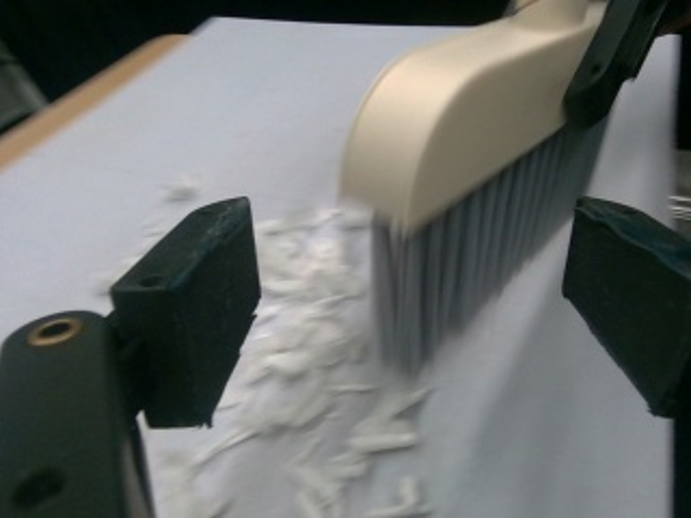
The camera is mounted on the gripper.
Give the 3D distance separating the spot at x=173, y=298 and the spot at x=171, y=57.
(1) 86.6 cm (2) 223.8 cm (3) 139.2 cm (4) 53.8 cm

4

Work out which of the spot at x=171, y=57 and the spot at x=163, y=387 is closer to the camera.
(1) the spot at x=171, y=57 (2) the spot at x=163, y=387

2

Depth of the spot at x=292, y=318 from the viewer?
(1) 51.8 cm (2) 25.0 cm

2

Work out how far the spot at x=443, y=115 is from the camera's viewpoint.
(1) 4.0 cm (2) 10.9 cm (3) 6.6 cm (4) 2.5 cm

2

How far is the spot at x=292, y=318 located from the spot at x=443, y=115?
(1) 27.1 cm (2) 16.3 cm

2

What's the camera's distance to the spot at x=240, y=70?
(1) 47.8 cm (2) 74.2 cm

1

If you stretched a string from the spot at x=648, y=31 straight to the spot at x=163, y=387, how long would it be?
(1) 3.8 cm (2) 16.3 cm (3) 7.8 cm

2

